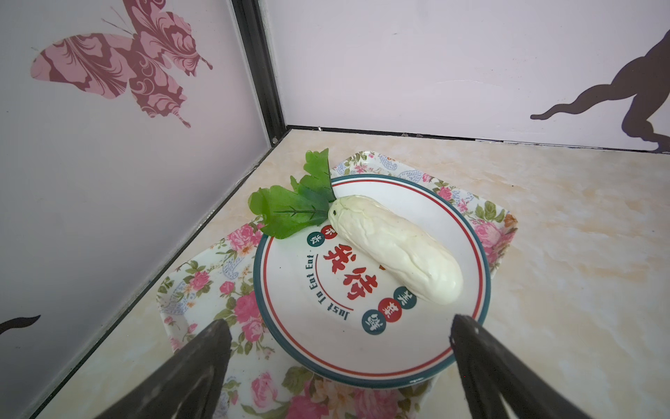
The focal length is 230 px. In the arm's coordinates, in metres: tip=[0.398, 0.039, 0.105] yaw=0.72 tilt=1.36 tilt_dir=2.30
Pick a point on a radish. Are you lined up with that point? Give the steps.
Radish: at (395, 250)
Where the gripper would land if lowered straight down: (346, 400)
Gap right in the picture ≈ 0.041 m
Gap up in the picture ≈ 0.073 m
Picture right, in the arm's axes = (cos(yaw), sin(yaw)) = (cos(0.72), sin(0.72)) = (0.752, 0.659)
Picture up, in the arm's axes = (-sin(yaw), cos(yaw)) = (-0.659, 0.752)
Move = gap right × picture right + gap up × picture up = 0.041 × (0.752, 0.659) + 0.073 × (-0.659, 0.752) = (-0.017, 0.082) m
New position = tip + move = (0.398, 0.039) + (-0.017, 0.082) = (0.381, 0.121) m
Distance to move = √((-0.017)² + 0.082²) = 0.084 m
Lined up (within 0.02 m)? 0.084 ≥ 0.02, so no
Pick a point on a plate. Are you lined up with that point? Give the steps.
Plate: at (485, 290)
Where the gripper would land if lowered straight down: (346, 400)
Gap right in the picture ≈ 0.107 m
Gap up in the picture ≈ 0.054 m
Picture right, in the arm's axes = (cos(yaw), sin(yaw)) = (cos(0.72), sin(0.72)) = (0.752, 0.659)
Picture up, in the arm's axes = (-sin(yaw), cos(yaw)) = (-0.659, 0.752)
Move = gap right × picture right + gap up × picture up = 0.107 × (0.752, 0.659) + 0.054 × (-0.659, 0.752) = (0.045, 0.111) m
New position = tip + move = (0.398, 0.039) + (0.045, 0.111) = (0.443, 0.150) m
Distance to move = √(0.045² + 0.111²) = 0.120 m
Lined up (within 0.02 m)? 0.120 ≥ 0.02, so no
